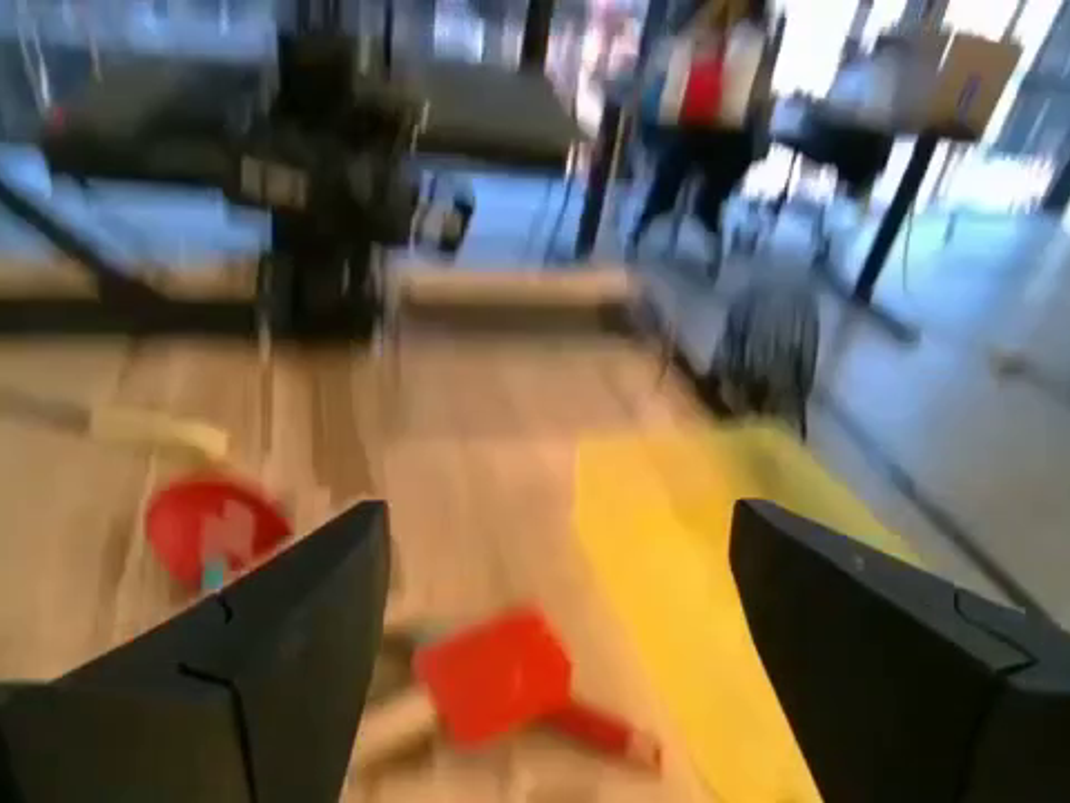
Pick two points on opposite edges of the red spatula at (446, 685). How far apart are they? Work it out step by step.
Actual span ≈ 5.8 cm
Edge pixels: (430, 647), (474, 747)
Apparent span = sqrt((474 - 430)^2 + (747 - 647)^2) = 109 px
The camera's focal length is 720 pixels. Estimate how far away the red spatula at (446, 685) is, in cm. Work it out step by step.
Distance from the camera = focal length * actual span / apparent span = 720 * 5.8 / 109 = 38.3 cm
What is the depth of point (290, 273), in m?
0.694
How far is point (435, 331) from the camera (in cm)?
76.9
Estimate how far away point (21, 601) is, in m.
0.430
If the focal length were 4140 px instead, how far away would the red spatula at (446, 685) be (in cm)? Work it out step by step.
Distance from the camera = focal length * actual span / apparent span = 4140 * 5.8 / 109 = 220.3 cm
